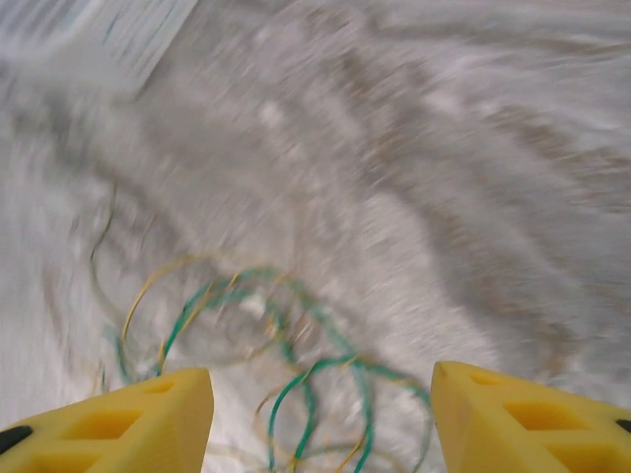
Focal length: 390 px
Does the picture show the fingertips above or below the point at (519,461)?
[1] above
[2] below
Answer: 1
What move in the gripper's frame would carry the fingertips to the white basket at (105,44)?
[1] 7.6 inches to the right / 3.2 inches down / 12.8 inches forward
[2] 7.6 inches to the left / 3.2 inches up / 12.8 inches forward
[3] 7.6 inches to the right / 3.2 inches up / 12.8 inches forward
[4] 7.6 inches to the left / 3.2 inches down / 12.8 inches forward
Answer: 2
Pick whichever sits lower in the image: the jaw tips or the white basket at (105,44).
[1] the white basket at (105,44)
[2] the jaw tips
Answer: 2
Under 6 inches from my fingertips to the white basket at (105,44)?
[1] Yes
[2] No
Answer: 2
